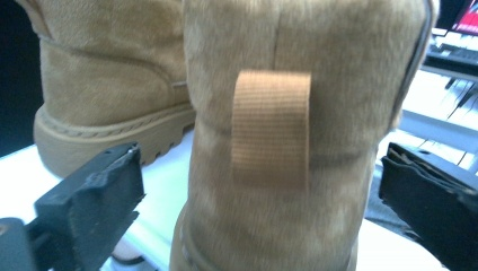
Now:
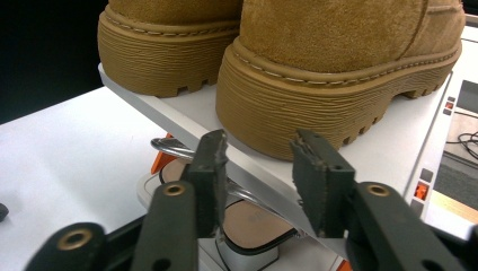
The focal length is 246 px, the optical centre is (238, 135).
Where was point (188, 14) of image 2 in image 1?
[120, 115]
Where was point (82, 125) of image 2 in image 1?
[25, 186]
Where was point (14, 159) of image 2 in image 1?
out of view
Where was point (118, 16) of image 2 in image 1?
[54, 120]
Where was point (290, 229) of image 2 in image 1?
out of view
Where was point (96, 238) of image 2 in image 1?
on the gripper
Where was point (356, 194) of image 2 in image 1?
on the gripper
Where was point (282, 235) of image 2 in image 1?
out of view
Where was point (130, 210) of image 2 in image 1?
out of view
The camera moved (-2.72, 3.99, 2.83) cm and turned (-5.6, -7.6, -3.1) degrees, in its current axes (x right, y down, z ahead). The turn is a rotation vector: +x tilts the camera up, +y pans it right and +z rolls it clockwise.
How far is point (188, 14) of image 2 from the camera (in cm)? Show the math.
Match in image 1: (120, 115)
Lens distortion: small
Corrected for the turn = (120, 115) rotated by (5.6, 7.6, 3.1) degrees = (158, 87)
Parallax in y = 87 - 14 = 73 px
Pixels from centre = 87 - 135 = -48 px
Depth = (focal length · move down - pixels from centre · move ahead) / parallax = (246 · 3.99 - (-48) · 2.83) / 73 = (981.54 - (-135.84)) / 73 = 1117.38 / 73 = 15.3 cm
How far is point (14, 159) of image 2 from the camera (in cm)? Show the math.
Match in image 1: out of view, so can't triangulate
Depth by eye ≈ 33.7 cm
